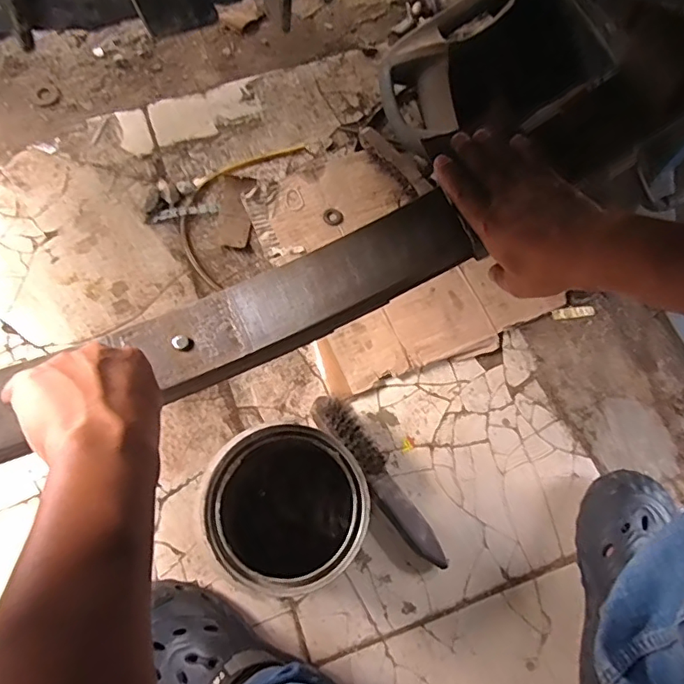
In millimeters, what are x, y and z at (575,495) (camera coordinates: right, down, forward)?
(284, 187, 643)

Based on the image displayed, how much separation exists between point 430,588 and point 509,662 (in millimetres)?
108

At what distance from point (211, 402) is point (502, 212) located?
43.3 cm

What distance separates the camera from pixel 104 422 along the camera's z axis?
0.918ft

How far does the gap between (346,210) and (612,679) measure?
24.17 inches

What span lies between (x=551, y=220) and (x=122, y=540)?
13.12 inches

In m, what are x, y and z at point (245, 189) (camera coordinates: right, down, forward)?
(-0.138, -0.218, 0.756)

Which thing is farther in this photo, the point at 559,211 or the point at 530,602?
the point at 530,602

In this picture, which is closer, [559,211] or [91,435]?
[91,435]

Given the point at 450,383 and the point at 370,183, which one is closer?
the point at 450,383

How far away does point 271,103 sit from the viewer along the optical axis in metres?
0.816

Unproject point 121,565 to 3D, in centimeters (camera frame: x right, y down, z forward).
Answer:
(-9.6, 9.7, 22.9)

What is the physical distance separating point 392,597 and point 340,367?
27.7cm

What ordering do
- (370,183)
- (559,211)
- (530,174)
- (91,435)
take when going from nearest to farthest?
(91,435) < (559,211) < (530,174) < (370,183)

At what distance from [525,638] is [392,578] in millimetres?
155

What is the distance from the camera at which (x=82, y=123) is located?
0.800 metres

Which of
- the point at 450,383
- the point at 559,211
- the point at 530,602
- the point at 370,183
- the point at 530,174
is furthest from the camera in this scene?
the point at 370,183

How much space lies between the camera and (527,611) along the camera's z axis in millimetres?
590

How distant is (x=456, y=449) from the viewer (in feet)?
2.172

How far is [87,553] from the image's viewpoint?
0.727 feet

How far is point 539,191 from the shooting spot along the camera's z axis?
1.316ft

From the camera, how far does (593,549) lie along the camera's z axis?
58.9 centimetres

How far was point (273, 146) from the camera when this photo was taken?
2.599 feet
